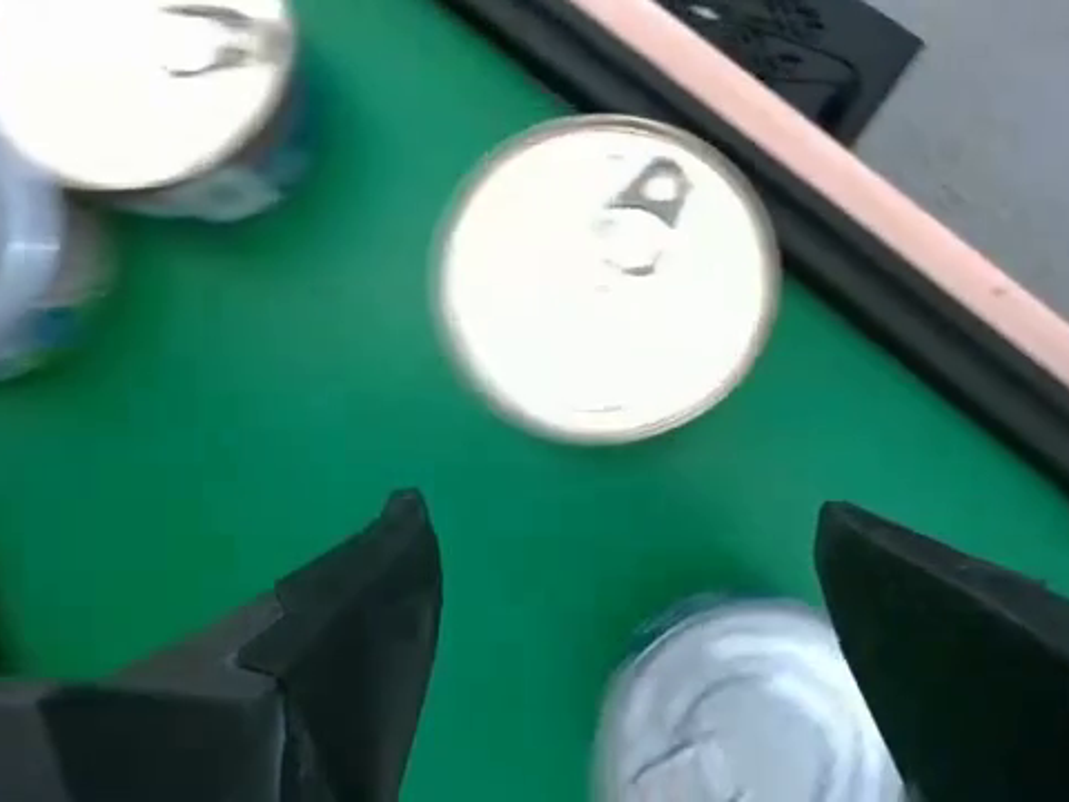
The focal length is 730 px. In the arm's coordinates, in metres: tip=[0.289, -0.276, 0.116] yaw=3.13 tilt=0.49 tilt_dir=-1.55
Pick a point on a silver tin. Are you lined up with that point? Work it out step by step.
Silver tin: at (141, 90)
Going straight down, the gripper lands at: (606, 513)
Offset right in the image ~ -0.129 m
Offset up in the image ~ 0.115 m
Image right, in the arm's axes = (cos(yaw), sin(yaw)) = (cos(3.13), sin(3.13)) = (-1.000, 0.012)
Image up, in the arm's axes = (-sin(yaw), cos(yaw)) = (-0.012, -1.000)
Move = offset right * image right + offset up * image up = -0.129 * (-1.000, 0.012) + 0.115 * (-0.012, -1.000) = (0.128, -0.117) m
New position = tip + move = (0.289, -0.276) + (0.128, -0.117) = (0.417, -0.393) m
Length of the move = sqrt(0.128**2 + (-0.117)**2) = 0.173 m
Lined up (within 0.02 m)? 0.173 >= 0.02, so no
